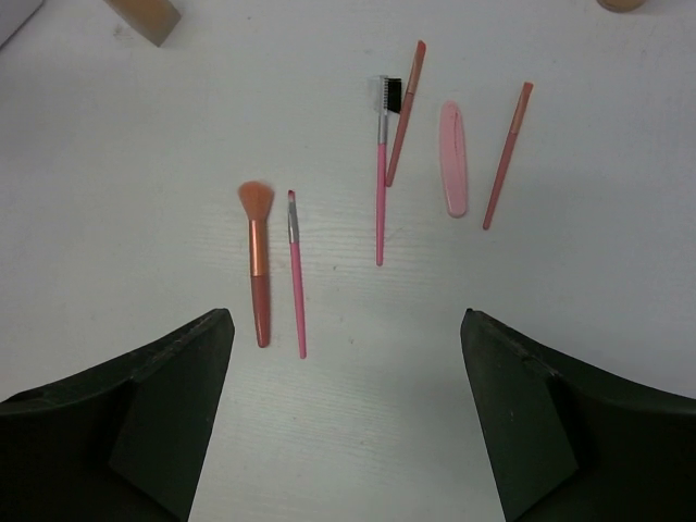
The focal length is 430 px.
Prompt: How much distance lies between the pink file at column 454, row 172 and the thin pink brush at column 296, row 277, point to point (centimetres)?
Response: Roughly 13.0 centimetres.

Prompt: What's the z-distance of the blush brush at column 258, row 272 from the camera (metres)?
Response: I'd say 0.299 metres.

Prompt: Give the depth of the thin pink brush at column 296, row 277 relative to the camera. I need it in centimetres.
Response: About 30.1 centimetres.

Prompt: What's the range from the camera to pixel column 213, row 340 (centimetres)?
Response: It's roughly 13.1 centimetres from the lens.

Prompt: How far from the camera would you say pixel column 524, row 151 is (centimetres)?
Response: That's 28.5 centimetres.

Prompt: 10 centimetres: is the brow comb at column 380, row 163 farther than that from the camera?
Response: yes

